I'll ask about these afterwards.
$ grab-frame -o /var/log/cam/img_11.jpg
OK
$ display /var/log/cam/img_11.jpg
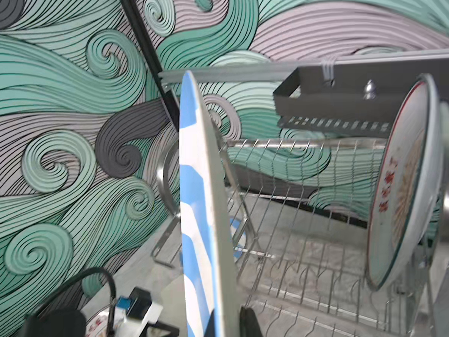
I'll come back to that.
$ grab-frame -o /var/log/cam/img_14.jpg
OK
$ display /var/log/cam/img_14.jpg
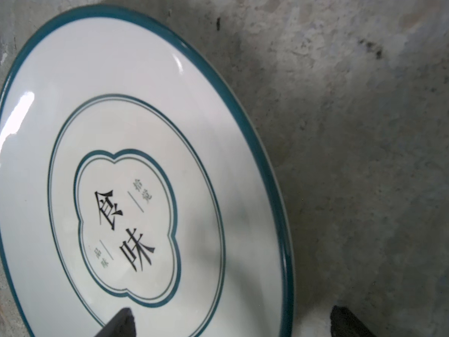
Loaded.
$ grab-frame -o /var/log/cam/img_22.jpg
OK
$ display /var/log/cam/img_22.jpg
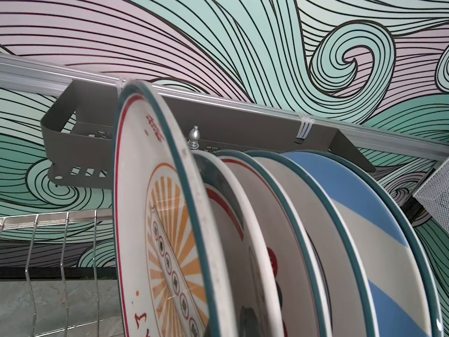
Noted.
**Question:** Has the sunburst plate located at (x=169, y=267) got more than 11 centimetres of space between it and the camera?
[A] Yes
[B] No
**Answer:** A

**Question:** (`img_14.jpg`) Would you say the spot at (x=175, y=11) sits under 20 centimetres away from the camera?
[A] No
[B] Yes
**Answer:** B

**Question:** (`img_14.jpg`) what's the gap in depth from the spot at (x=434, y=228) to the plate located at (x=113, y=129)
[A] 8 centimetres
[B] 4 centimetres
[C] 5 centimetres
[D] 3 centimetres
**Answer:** C

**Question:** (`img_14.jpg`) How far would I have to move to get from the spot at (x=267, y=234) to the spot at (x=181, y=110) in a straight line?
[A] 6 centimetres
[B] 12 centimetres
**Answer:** A

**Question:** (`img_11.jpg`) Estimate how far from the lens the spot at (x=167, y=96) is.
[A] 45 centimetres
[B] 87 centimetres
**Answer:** B

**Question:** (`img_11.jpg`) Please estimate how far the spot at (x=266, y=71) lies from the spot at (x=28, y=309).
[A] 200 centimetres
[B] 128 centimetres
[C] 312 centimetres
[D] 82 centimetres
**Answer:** D

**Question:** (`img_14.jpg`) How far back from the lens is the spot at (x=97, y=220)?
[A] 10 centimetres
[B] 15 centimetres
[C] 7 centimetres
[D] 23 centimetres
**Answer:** B

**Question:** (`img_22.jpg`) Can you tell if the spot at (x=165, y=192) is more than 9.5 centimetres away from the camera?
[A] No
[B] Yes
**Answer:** B

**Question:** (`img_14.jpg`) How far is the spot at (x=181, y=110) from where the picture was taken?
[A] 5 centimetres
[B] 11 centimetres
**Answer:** B

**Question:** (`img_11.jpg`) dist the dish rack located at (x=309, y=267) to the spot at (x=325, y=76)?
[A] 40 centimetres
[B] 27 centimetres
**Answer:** A

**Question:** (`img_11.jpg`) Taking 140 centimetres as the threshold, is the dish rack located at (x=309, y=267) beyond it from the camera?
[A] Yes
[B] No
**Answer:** B

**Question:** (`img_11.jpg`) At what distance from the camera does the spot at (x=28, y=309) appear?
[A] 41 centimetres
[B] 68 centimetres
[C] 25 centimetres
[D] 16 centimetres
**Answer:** B

